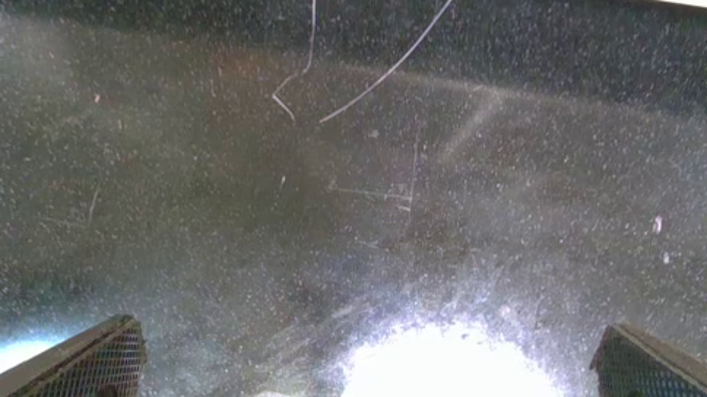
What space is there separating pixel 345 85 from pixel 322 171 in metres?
0.064

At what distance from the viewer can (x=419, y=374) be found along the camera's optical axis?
0.306 meters

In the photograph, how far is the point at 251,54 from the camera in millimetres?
338

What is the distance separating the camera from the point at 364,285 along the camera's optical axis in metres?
0.315

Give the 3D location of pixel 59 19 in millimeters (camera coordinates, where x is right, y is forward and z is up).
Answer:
(-213, 337, 129)

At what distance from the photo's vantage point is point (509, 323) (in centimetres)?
31.4

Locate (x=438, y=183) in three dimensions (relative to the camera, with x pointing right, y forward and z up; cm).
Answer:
(5.9, 32.8, 1.0)

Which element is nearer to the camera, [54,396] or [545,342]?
[54,396]

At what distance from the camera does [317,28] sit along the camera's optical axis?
34.3cm

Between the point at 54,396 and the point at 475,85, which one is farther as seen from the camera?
the point at 475,85

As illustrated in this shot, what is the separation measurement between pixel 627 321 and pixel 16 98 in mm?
448

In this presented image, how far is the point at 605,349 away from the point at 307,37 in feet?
0.980

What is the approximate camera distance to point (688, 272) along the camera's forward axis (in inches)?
12.79

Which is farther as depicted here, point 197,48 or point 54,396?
point 197,48

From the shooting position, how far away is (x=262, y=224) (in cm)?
31.9

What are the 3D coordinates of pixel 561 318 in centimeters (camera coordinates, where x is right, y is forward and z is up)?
(13.9, 31.6, -8.1)

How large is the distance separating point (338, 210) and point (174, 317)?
0.423 ft

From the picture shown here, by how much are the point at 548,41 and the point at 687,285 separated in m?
0.195

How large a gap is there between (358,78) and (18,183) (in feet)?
0.806

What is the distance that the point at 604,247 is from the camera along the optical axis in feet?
1.069

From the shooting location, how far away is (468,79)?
341mm
